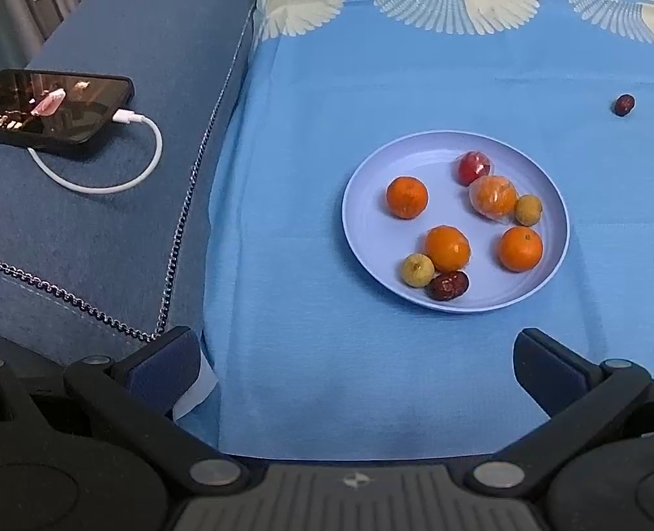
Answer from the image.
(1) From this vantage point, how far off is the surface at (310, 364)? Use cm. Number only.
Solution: 36.2
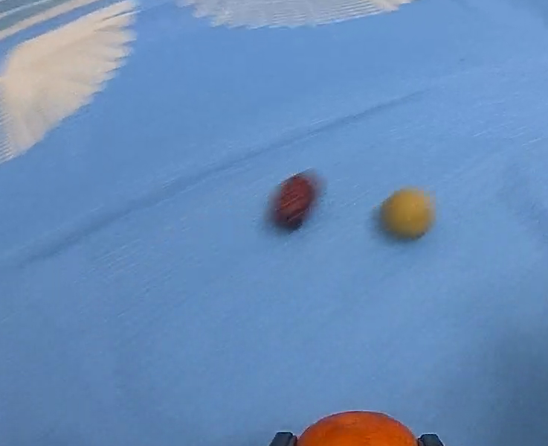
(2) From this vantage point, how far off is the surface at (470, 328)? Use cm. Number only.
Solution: 23.8
